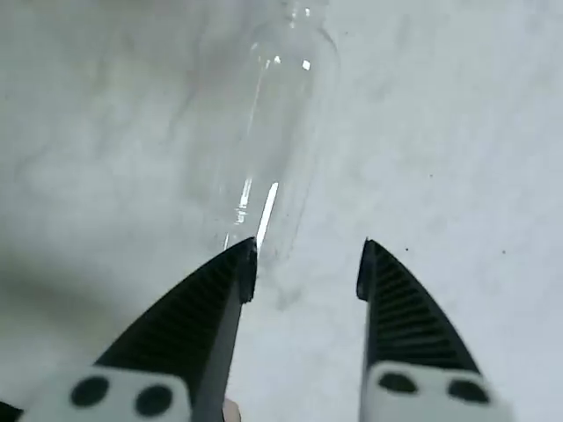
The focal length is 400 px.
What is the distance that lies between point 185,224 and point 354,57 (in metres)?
0.125

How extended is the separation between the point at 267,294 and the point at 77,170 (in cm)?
12.3

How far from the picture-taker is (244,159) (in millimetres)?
212

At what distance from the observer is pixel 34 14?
0.185m

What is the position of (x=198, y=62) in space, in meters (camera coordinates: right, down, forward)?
(-0.045, -0.073, 0.196)

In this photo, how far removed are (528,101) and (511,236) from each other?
8.0 cm

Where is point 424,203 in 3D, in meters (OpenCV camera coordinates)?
(0.077, -0.005, 0.229)

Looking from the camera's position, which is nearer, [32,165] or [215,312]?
[215,312]

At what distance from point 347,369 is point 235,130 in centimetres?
16.7

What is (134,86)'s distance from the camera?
0.197m

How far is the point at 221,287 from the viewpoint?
114mm

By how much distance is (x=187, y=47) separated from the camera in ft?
0.638

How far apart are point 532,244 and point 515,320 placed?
53 mm

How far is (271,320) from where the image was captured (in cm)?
24.1

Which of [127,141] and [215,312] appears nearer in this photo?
[215,312]

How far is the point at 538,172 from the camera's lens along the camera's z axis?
235 mm

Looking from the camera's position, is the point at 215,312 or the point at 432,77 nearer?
the point at 215,312

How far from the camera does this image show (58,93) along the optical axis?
19.5 cm

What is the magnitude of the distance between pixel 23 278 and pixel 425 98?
23.7 centimetres

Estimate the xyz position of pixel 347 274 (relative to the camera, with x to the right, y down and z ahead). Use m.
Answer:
(0.034, 0.038, 0.236)

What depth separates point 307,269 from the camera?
23.4 cm
